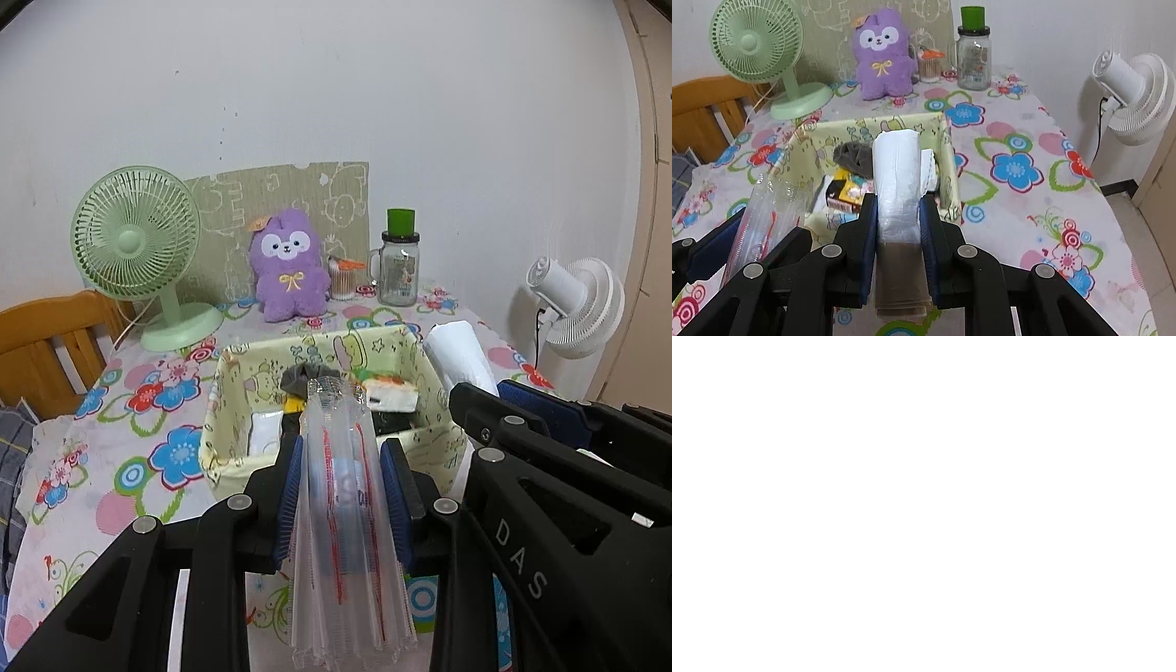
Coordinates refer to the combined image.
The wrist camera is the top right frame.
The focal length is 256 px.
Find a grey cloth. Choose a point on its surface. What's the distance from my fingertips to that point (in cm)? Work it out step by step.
Where the fingertips would meet: at (900, 209), depth ≈ 12.9 cm
Grey cloth: at (854, 157), depth ≈ 28.4 cm
Ahead = object depth − fingertip depth = 28.4 − 12.9 = 15.5 cm
Right of the fingertips ≈ -4.9 cm
Down from the fingertips ≈ -1.5 cm
Straight-line distance = √(ahead² + right² + down²) = √(15.5² + (-4.9)² + (-1.5)²) = 16.3 cm
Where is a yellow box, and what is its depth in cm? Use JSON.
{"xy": [844, 191], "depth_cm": 28.3}
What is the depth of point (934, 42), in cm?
63.2
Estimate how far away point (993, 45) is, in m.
0.624
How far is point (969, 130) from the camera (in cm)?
43.5
